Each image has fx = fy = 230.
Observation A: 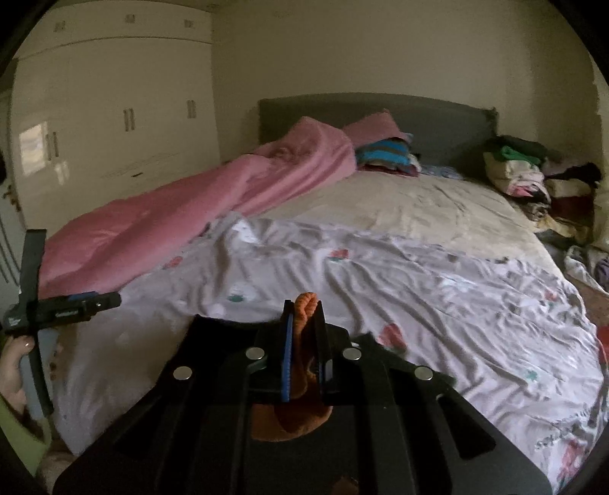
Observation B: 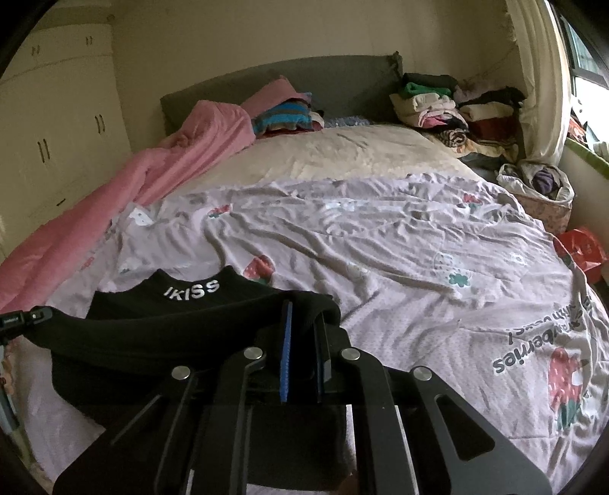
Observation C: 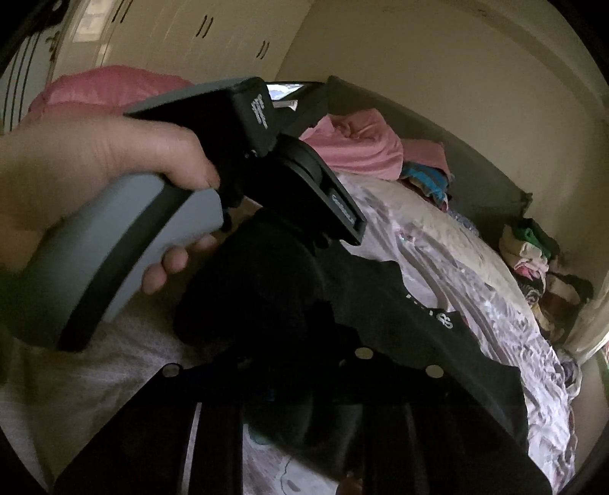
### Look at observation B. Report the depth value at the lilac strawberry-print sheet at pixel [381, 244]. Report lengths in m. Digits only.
0.4

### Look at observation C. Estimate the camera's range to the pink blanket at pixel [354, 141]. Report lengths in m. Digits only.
0.9

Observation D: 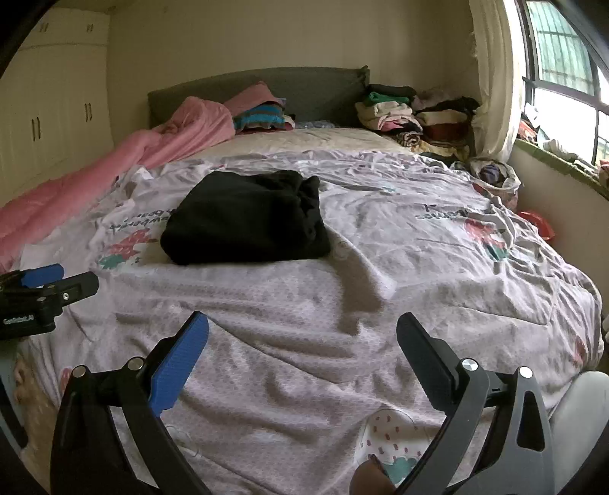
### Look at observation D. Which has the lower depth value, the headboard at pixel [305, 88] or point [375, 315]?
point [375, 315]

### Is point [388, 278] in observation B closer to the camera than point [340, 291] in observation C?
No.

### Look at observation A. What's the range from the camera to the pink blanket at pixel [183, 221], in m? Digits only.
0.6

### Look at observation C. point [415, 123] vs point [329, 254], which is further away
point [415, 123]

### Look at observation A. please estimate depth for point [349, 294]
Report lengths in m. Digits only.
0.4

